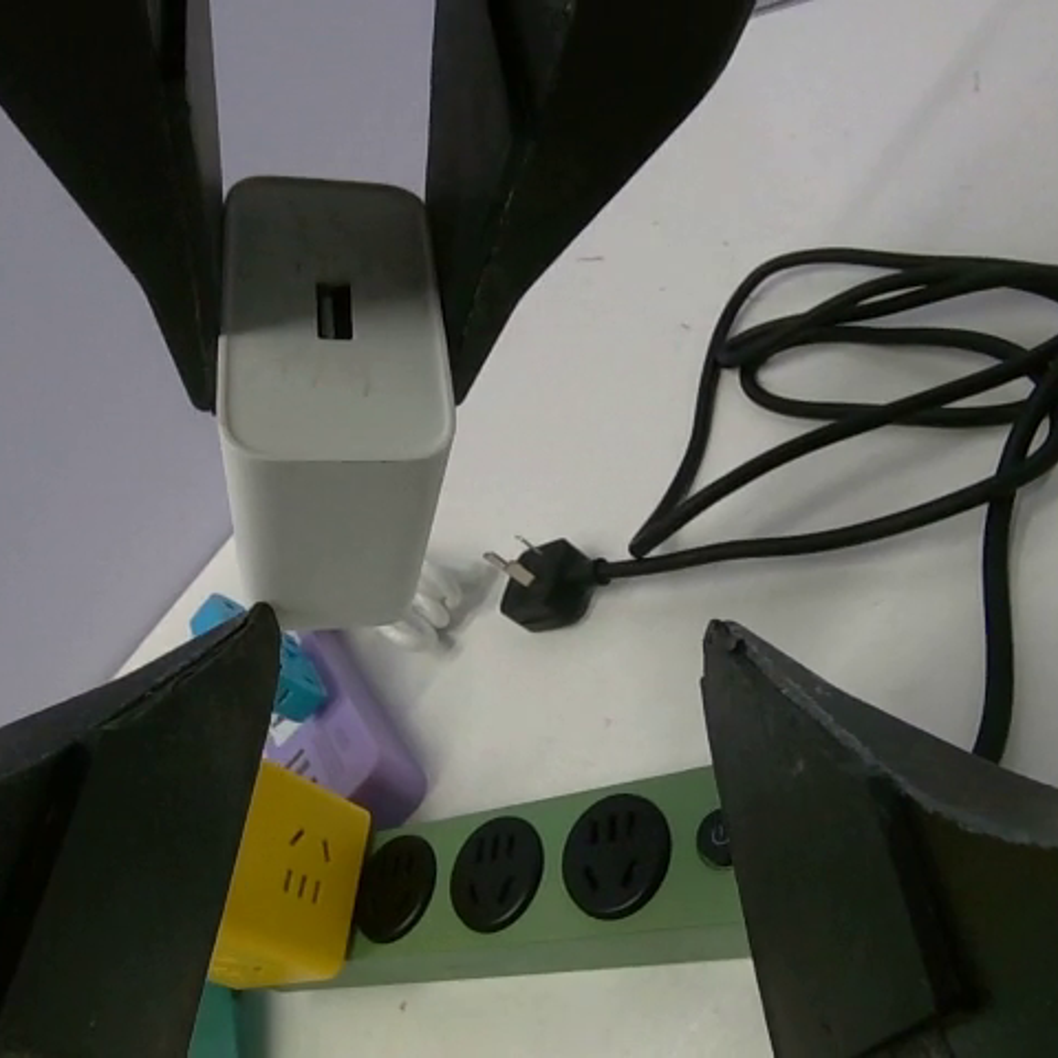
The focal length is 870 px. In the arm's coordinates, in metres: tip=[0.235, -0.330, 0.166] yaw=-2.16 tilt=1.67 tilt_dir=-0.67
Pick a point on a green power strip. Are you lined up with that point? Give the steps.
Green power strip: at (691, 920)
Where the gripper would land, going straight down: (489, 637)
Error right in the image ≈ -0.026 m (measured parallel to the ground, though from here the point appears right of the landing spot)
Error up in the image ≈ 0.001 m
Image right, in the arm's axes = (cos(yaw), sin(yaw)) = (cos(-2.16), sin(-2.16)) = (-0.556, -0.831)
Image up, in the arm's axes = (-sin(yaw), cos(yaw)) = (0.831, -0.556)
Move = error right × image right + error up × image up = -0.026 × (-0.556, -0.831) + 0.001 × (0.831, -0.556) = (0.015, 0.021) m
New position = tip + move = (0.235, -0.330) + (0.015, 0.021) = (0.250, -0.309) m
Length of the move = √(0.015² + 0.021²) = 0.026 m
Lined up (within 0.02 m)? 0.026 ≥ 0.02, so no
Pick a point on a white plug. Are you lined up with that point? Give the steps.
White plug: at (333, 351)
Where the gripper would land, going straight down: (489, 637)
Error right in the image ≈ 0.014 m (measured parallel to the ground, though from here the point appears left of the landing spot)
Error up in the image ≈ 0.007 m
Image right, in the arm's axes = (cos(yaw), sin(yaw)) = (cos(-2.16), sin(-2.16)) = (-0.556, -0.831)
Image up, in the arm's axes = (-sin(yaw), cos(yaw)) = (0.831, -0.556)
Move = error right × image right + error up × image up = 0.014 × (-0.556, -0.831) + 0.007 × (0.831, -0.556) = (-0.002, -0.016) m
New position = tip + move = (0.235, -0.330) + (-0.002, -0.016) = (0.233, -0.346) m
Length of the move = √((-0.002)² + (-0.016)²) = 0.016 m
Lined up (within 0.02 m)? 0.016 < 0.02, so yes
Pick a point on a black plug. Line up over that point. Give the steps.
Black plug: at (554, 583)
Where the gripper would land, going straight down: (489, 637)
Error right in the image ≈ -0.069 m (measured parallel to the ground, though from here the point appears right of the landing spot)
Error up in the image ≈ 0.150 m
Image right, in the arm's axes = (cos(yaw), sin(yaw)) = (cos(-2.16), sin(-2.16)) = (-0.556, -0.831)
Image up, in the arm's axes = (-sin(yaw), cos(yaw)) = (0.831, -0.556)
Move = error right × image right + error up × image up = -0.069 × (-0.556, -0.831) + 0.150 × (0.831, -0.556) = (0.163, -0.026) m
New position = tip + move = (0.235, -0.330) + (0.163, -0.026) = (0.398, -0.356) m
Length of the move = √(0.163² + (-0.026)²) = 0.165 m
Lined up before the move (within 0.02 m)? 0.165 ≥ 0.02, so no
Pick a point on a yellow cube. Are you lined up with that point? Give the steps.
Yellow cube: at (285, 931)
Where the gripper would land, going straight down: (489, 637)
Error right in the image ≈ -0.155 m
Error up in the image ≈ 0.018 m (measured parallel to the ground, though from here the point appears below the landing spot)
Image right, in the arm's axes = (cos(yaw), sin(yaw)) = (cos(-2.16), sin(-2.16)) = (-0.556, -0.831)
Image up, in the arm's axes = (-sin(yaw), cos(yaw)) = (0.831, -0.556)
Move = error right × image right + error up × image up = -0.155 × (-0.556, -0.831) + 0.018 × (0.831, -0.556) = (0.101, 0.119) m
New position = tip + move = (0.235, -0.330) + (0.101, 0.119) = (0.336, -0.211) m
Length of the move = √(0.101² + 0.119²) = 0.156 m
Lined up (within 0.02 m)? 0.156 ≥ 0.02, so no
